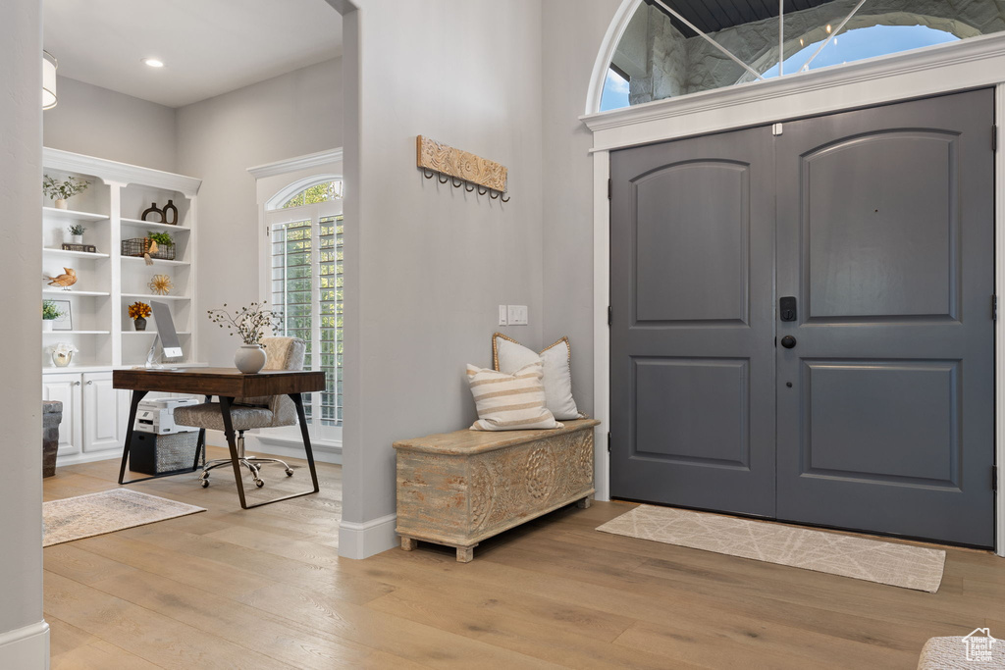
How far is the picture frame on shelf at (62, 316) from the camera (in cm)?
539.8
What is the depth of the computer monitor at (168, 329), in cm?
453.1
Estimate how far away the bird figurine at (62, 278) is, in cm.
528.5
